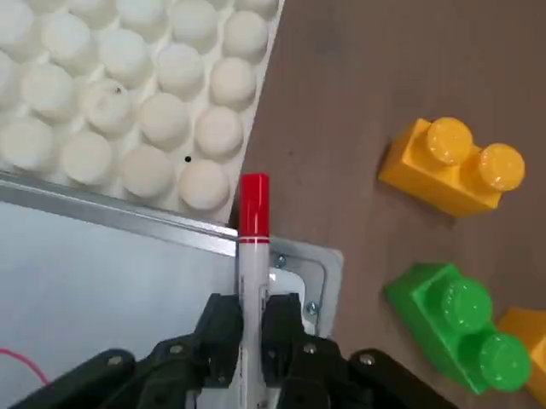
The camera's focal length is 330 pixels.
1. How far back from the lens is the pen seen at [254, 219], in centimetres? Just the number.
14.2
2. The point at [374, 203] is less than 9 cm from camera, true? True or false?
false
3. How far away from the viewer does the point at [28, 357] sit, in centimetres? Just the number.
16.3
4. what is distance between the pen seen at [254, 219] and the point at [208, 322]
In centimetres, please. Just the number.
4.6
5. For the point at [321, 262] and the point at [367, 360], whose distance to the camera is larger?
point at [321, 262]
